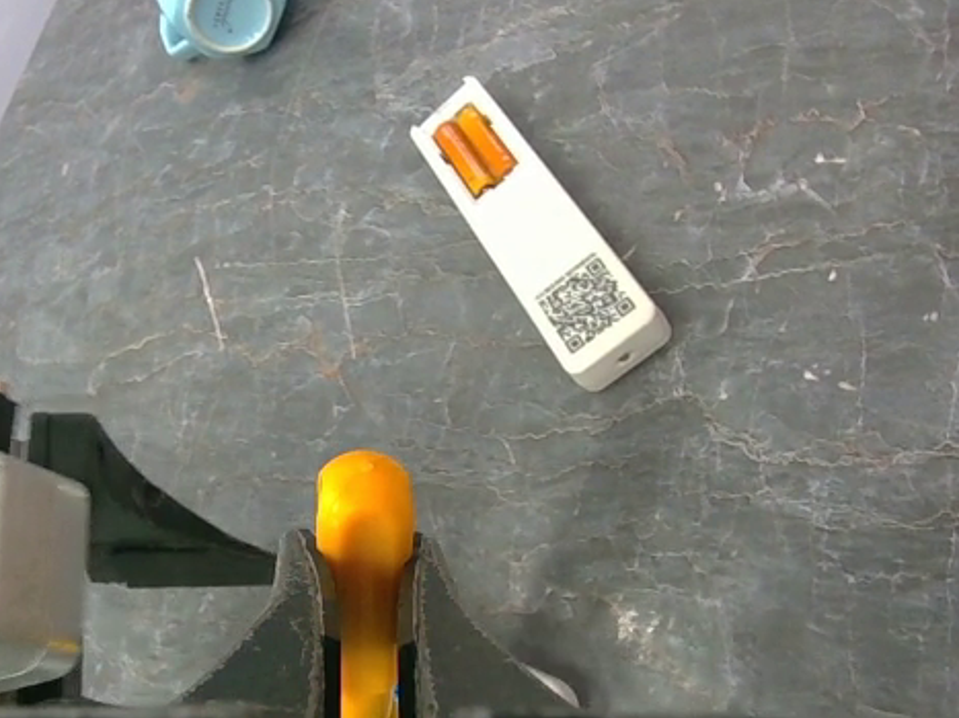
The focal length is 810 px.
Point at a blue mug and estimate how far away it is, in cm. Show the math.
Position in the image: (222, 1)
Edge pixels: (159, 11), (284, 11)
Apparent span = 284 - 159 = 125 px
Real span: about 6.6 cm
Depth = focal length * real span / apparent span = 810 * 6.6 / 125 = 42.8 cm
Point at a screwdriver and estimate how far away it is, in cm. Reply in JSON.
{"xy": [360, 507], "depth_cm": 12.4}
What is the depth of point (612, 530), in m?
0.263
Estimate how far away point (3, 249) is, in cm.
58.9
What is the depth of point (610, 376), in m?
0.272
